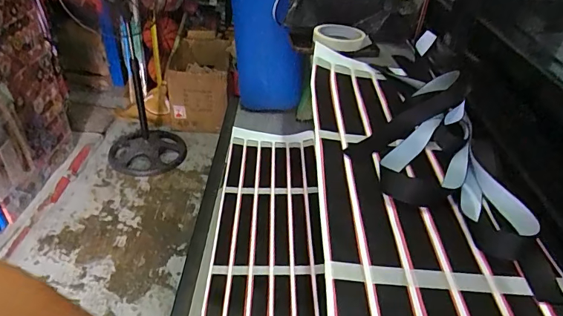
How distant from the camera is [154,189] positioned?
207.7 cm

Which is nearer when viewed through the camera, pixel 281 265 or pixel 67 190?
pixel 281 265

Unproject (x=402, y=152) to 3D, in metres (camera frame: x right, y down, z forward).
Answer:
(0.145, -0.007, 0.498)

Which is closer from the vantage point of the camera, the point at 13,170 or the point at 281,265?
the point at 281,265

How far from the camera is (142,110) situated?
2.441m

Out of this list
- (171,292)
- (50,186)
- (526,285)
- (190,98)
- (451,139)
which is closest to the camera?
(526,285)

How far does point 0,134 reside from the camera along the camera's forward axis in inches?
64.07

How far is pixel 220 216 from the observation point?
85.1 cm

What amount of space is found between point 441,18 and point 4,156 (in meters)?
1.655

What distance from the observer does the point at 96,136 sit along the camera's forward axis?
2.392 m

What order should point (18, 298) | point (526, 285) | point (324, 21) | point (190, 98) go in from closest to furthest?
point (18, 298)
point (526, 285)
point (324, 21)
point (190, 98)

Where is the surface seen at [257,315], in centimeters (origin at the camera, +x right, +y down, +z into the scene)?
(-3.7, 24.3, 64.0)

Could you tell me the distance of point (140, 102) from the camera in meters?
2.394

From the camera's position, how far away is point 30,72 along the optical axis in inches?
71.98

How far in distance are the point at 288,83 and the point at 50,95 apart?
146.3 cm

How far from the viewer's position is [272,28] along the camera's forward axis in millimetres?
1003

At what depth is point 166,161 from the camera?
2300 millimetres

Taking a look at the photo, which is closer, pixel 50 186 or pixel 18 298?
pixel 18 298

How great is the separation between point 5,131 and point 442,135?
5.634 feet

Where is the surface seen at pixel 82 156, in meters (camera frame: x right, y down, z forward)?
(-1.089, -0.006, 2.279)

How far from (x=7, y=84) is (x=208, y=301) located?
1.534 m

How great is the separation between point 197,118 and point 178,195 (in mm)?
581

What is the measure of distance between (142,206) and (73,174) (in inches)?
18.33
